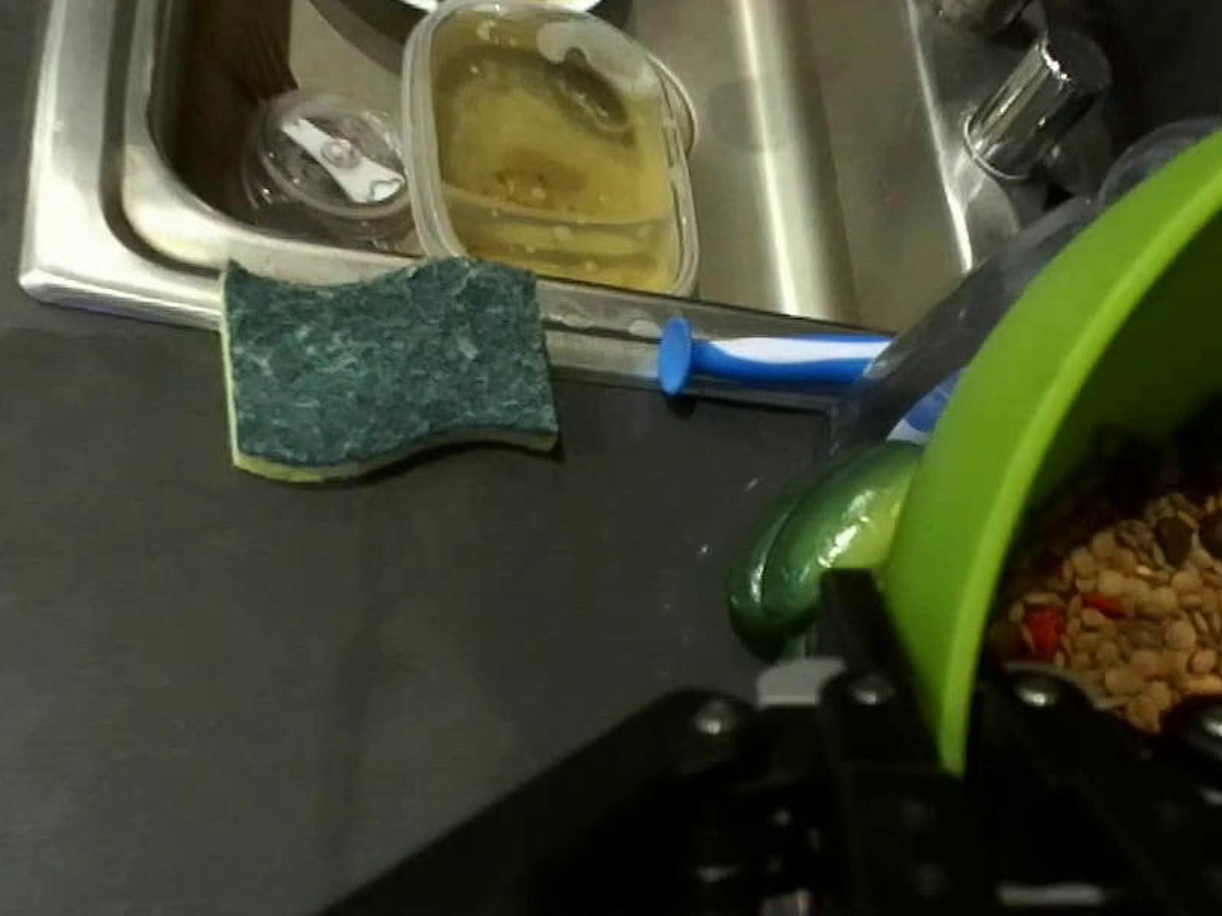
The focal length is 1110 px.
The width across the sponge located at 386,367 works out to 7 cm.
